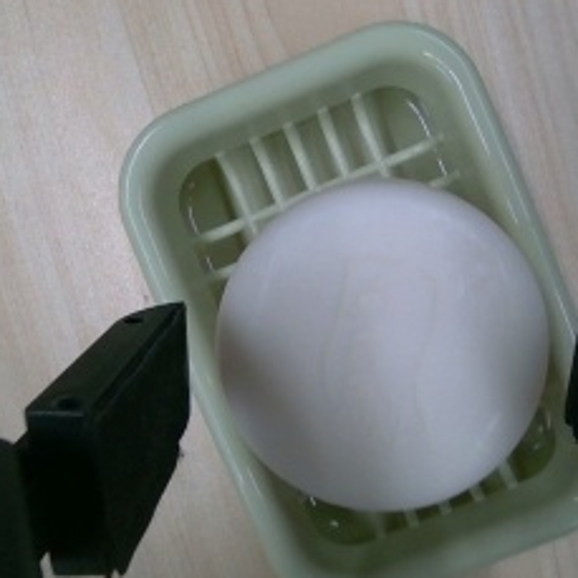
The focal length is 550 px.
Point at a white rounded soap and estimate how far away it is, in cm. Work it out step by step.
Position in the image: (384, 347)
Edges: (383, 180), (383, 511)
Apparent size = 511 − 180 = 331 px
Physical size ≈ 6.2 cm
Distance = focal length × physical size ÷ apparent size = 550 × 6.2 ÷ 331 = 10.3 cm
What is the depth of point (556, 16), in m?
0.143
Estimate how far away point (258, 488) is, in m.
0.123
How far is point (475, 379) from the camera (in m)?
0.100
